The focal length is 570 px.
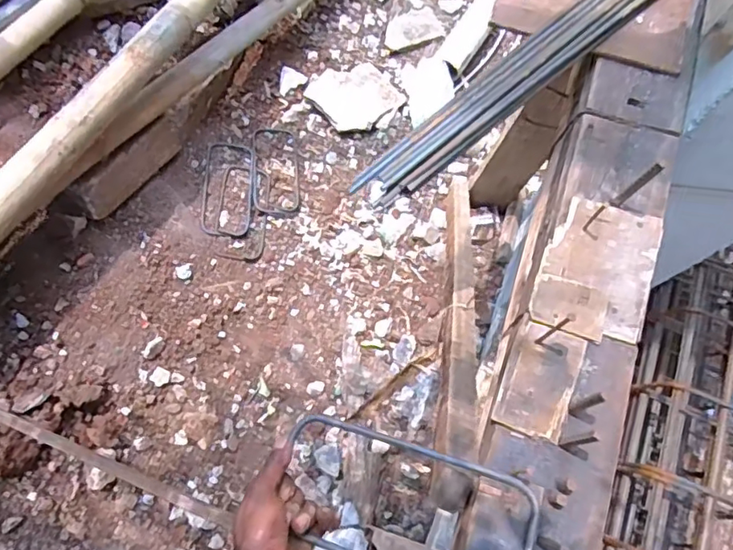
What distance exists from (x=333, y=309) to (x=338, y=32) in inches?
29.94

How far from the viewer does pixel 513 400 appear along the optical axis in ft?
1.910

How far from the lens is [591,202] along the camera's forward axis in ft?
2.158

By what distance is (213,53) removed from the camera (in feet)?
4.063

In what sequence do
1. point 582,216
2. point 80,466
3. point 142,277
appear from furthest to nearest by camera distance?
point 142,277 → point 80,466 → point 582,216

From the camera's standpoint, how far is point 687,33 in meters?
0.725

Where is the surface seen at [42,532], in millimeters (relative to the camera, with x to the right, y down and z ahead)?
(-616, 489, 1037)

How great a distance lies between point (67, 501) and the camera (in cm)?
105.6

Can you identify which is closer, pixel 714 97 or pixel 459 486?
pixel 459 486

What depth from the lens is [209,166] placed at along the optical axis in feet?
4.396

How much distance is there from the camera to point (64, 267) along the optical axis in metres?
1.128

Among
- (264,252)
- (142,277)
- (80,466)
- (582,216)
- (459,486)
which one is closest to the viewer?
(459,486)

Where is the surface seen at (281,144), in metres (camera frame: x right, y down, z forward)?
(-0.217, -0.332, 1.430)

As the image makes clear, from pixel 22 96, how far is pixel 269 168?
54.9 cm

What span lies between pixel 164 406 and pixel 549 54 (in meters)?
0.968

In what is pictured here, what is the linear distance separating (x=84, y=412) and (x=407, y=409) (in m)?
0.672

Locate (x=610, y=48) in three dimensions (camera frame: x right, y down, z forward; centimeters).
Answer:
(29.5, -27.6, 71.5)

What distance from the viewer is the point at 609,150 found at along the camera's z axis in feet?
2.221

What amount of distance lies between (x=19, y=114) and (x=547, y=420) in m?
1.149

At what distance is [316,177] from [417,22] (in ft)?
1.783

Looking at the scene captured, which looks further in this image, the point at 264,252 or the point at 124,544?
the point at 264,252

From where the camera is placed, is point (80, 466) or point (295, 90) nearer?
point (80, 466)

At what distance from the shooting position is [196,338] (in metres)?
1.222
